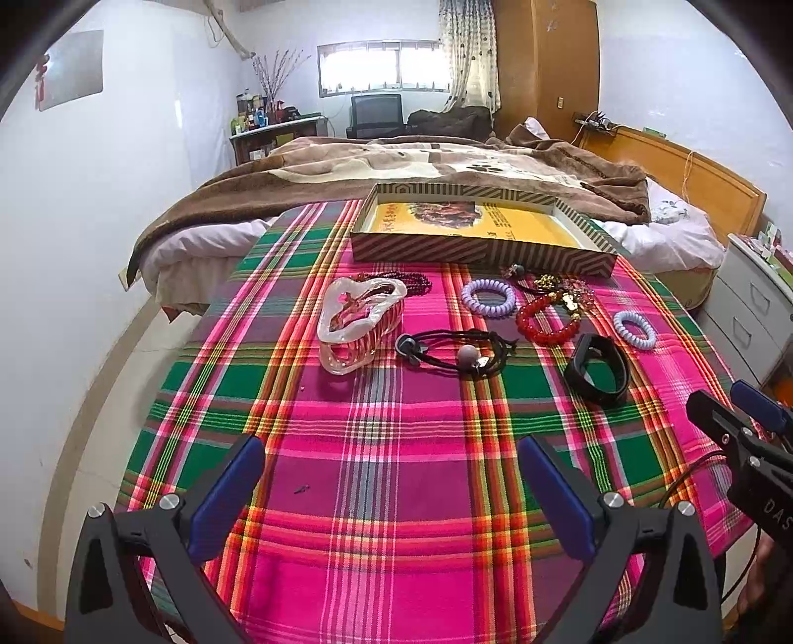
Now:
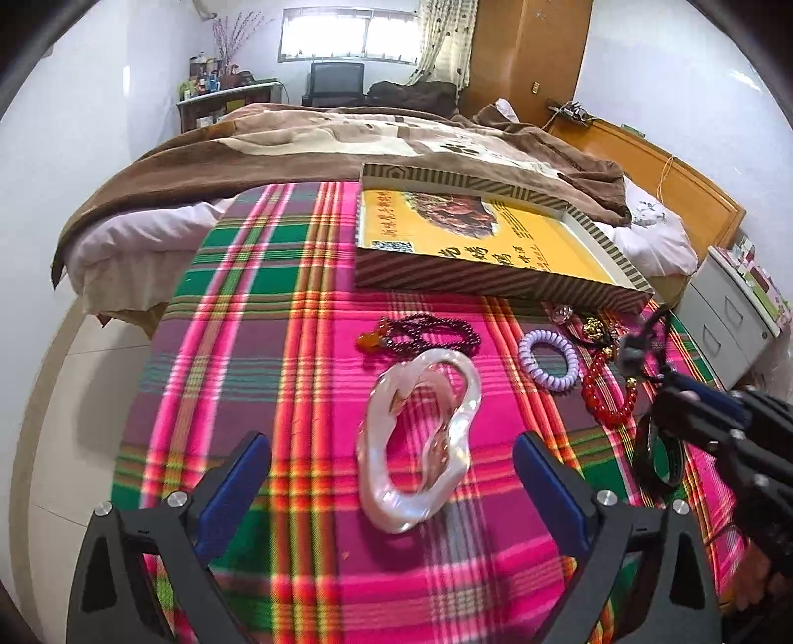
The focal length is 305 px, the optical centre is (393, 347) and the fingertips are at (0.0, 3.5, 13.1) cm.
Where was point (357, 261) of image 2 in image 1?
[352, 242]
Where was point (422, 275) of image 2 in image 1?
[398, 248]
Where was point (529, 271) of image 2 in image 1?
[482, 238]
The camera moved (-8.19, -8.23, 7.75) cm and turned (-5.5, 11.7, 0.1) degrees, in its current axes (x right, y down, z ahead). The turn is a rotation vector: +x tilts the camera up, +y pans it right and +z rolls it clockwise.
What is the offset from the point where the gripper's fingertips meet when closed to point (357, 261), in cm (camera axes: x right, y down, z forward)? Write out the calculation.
In image 1: (352, 242)
Lens distortion: small
Corrected for the turn = (352, 242) rotated by (5.5, -11.7, -0.1) degrees = (282, 202)
Disparity in x = 282 - 357 = -75 px
Pixels from centre = 282 - 393 = -111 px
Depth = (focal length · move right - pixels from centre · move ahead) / disparity = (305 · (-8.19) - (-111) · 7.75) / (-75) = (-2497.95 - (-860.25)) / (-75) = -1637.7 / (-75) = 21.8 cm
Right of the camera ≈ -2.7 cm
Down from the camera ≈ -6.4 cm
Offset = (right, down, depth) - fingertips = (-2.7, -6.4, 21.8) - (0.0, 3.5, 13.1) = (-2.7, -9.9, 8.7) cm
Between the fingers? no
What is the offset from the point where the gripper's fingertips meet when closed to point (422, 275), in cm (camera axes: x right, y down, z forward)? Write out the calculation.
In image 1: (398, 248)
Lens distortion: small
Corrected for the turn = (398, 248) rotated by (5.5, -11.7, -0.1) degrees = (334, 212)
Disparity in x = 334 - 422 = -88 px
Pixels from centre = 334 - 393 = -59 px
Depth = (focal length · move right - pixels from centre · move ahead) / disparity = (305 · (-8.19) - (-59) · 7.75) / (-88) = (-2497.95 - (-457.25)) / (-88) = -2040.7 / (-88) = 23.2 cm
Right of the camera ≈ 2.3 cm
Down from the camera ≈ -5.6 cm
Offset = (right, down, depth) - fingertips = (2.3, -5.6, 23.2) - (0.0, 3.5, 13.1) = (2.3, -9.1, 10.1) cm
Between the fingers? no
